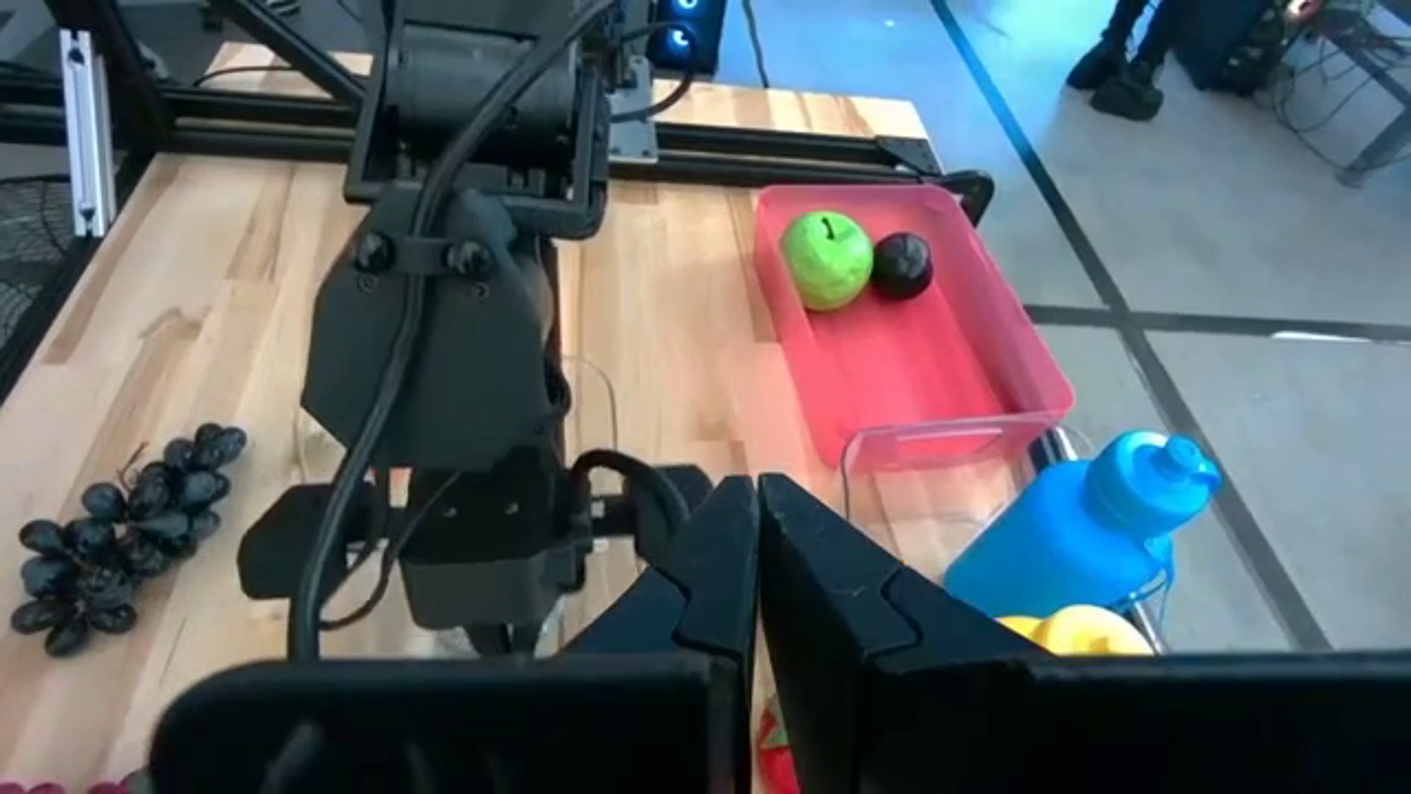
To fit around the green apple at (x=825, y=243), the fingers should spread 68mm.
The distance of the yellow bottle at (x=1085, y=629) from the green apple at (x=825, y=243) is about 366mm.
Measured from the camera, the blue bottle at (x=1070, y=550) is 361mm away.
